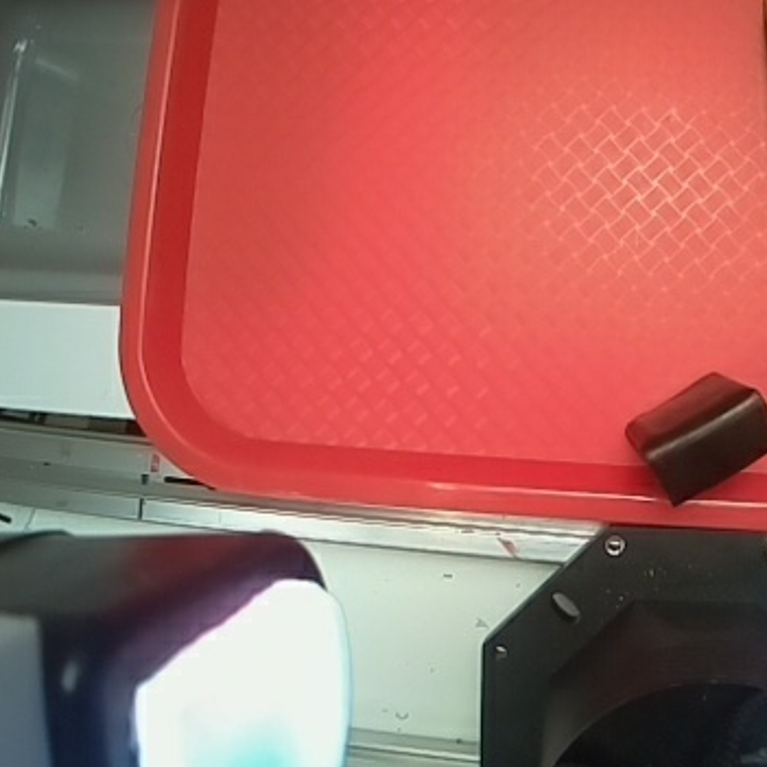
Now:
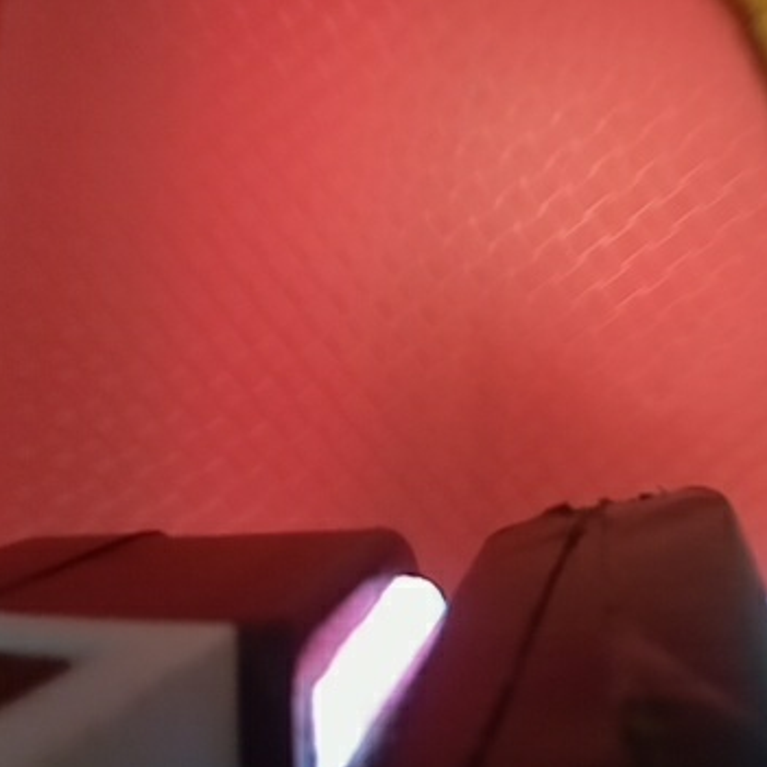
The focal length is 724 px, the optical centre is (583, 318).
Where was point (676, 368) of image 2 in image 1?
[676, 103]
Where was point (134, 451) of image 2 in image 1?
[317, 193]
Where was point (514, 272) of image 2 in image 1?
[561, 51]
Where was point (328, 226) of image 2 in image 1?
[441, 35]
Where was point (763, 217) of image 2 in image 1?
[722, 1]
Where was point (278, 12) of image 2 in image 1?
out of view
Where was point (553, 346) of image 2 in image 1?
[591, 96]
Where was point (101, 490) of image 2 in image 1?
[294, 222]
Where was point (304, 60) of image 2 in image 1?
out of view
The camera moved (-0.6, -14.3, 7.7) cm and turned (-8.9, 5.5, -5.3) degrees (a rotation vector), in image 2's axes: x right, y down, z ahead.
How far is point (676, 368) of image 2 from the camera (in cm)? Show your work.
Same point in image 1: (676, 103)
Lens distortion: small
With the camera's turn undone = (676, 103) rotated by (8.9, -5.5, 5.3) degrees = (635, -17)
Disparity in y = -17 - 368 = -385 px
Pixels from centre = -17 - 318 = -335 px
Depth = (focal length * move down - pixels from centre * move ahead) / disparity = (724 * (-14.3) - (-335) * 7.7) / (-385) = (-10353.2 - (-2579.5)) / (-385) = -7773.7 / (-385) = 20.2 cm
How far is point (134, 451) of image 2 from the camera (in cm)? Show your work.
Same point in image 1: (317, 193)
Lens distortion: too large to triangulate
Estimated depth: about 19.2 cm
